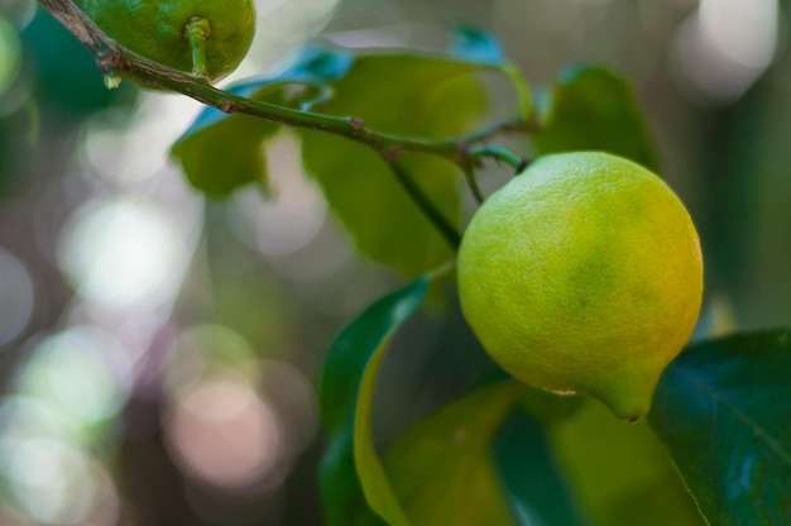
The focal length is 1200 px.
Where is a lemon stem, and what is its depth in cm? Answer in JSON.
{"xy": [426, 204], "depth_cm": 35.4}
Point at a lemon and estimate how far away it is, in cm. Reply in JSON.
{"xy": [584, 278], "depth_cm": 28.3}
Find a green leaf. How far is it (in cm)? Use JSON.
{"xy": [370, 176], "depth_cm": 41.4}
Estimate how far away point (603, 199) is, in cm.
28.7
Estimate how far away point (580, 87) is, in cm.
41.7
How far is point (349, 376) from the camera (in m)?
0.34
